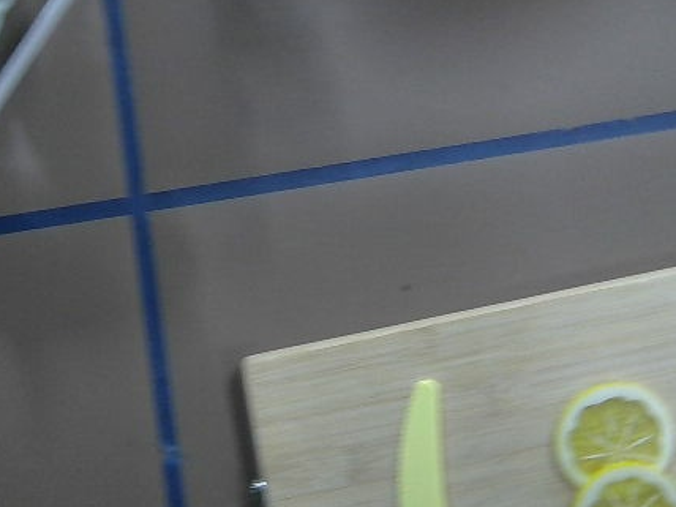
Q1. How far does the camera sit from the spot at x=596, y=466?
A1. 13.7in

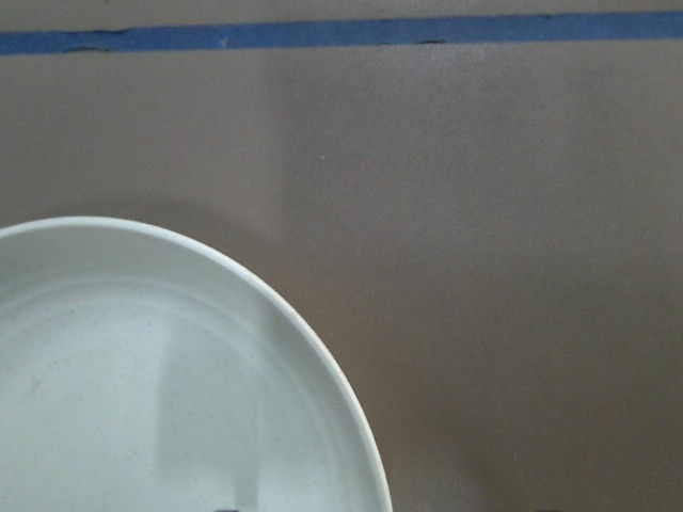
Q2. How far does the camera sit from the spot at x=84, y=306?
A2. 6.9in

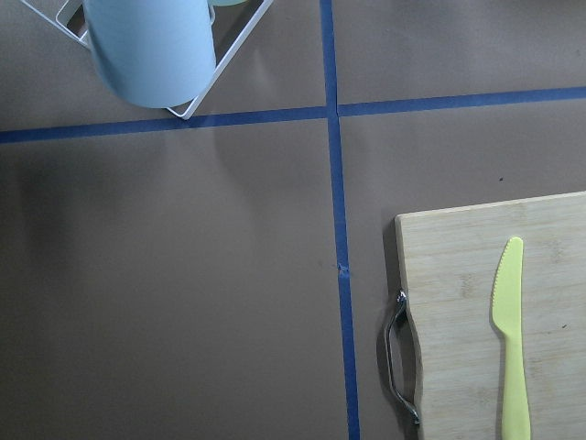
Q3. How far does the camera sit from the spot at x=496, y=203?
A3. 13.0in

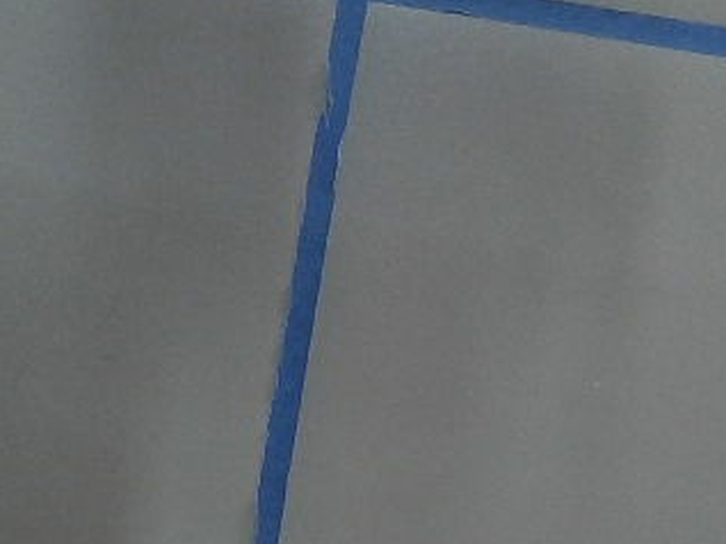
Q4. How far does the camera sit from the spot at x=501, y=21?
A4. 14.6in

